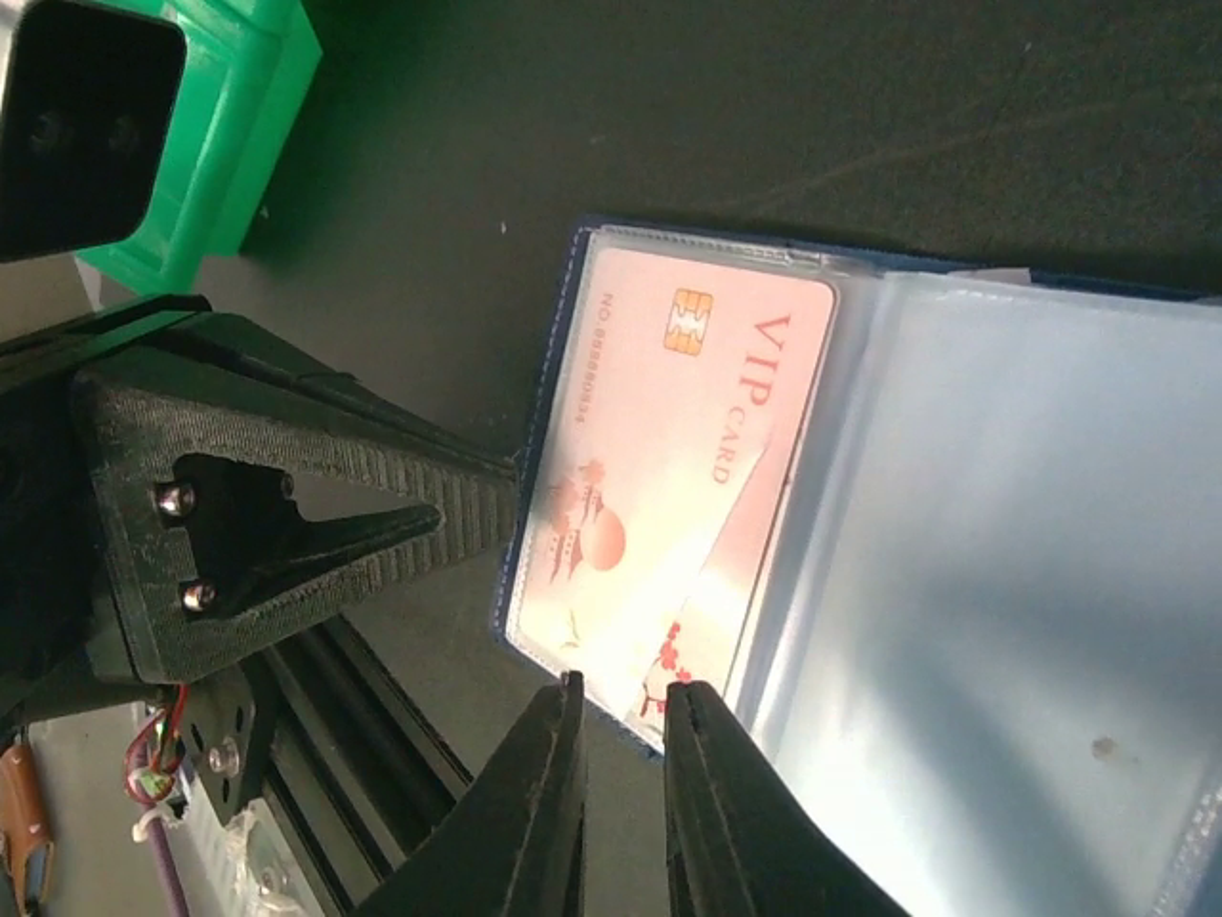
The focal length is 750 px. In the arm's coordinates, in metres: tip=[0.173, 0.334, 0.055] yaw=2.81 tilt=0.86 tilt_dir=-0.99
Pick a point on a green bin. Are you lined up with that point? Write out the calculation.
Green bin: at (252, 48)
Going straight down, the gripper lands at: (782, 666)
Error right in the image: about -0.165 m
Error up in the image: about 0.164 m
Image right, in the arm's axes = (cos(yaw), sin(yaw)) = (cos(2.81), sin(2.81)) = (-0.946, 0.326)
Image up, in the arm's axes = (-sin(yaw), cos(yaw)) = (-0.326, -0.946)
Move = error right * image right + error up * image up = -0.165 * (-0.946, 0.326) + 0.164 * (-0.326, -0.946) = (0.103, -0.209) m
Target = tip + move = (0.173, 0.334) + (0.103, -0.209) = (0.276, 0.125) m
Length of the move = sqrt(0.103^2 + (-0.209)^2) = 0.233 m
Lined up (within 0.02 m)? 0.233 >= 0.02, so no
